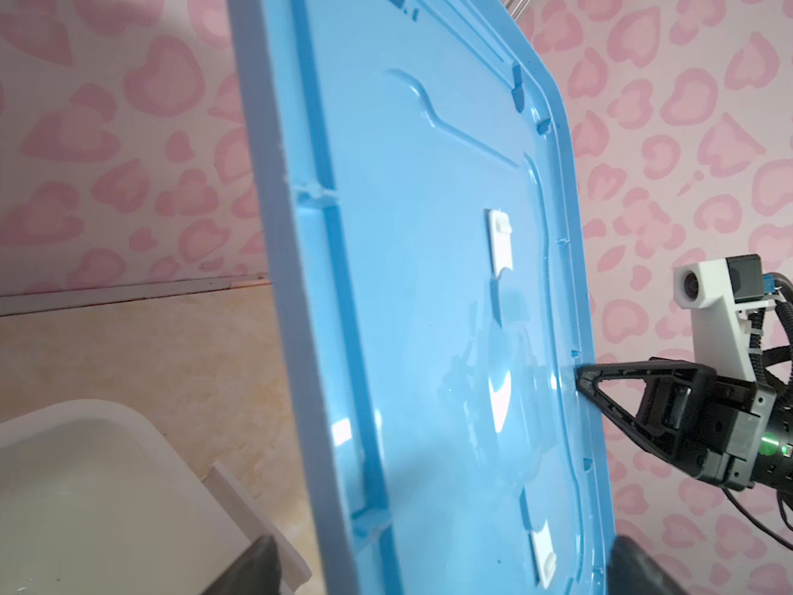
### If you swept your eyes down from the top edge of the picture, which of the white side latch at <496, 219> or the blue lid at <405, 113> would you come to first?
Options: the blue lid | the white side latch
the blue lid

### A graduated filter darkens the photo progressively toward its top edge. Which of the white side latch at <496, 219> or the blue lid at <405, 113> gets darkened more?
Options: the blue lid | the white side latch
the blue lid

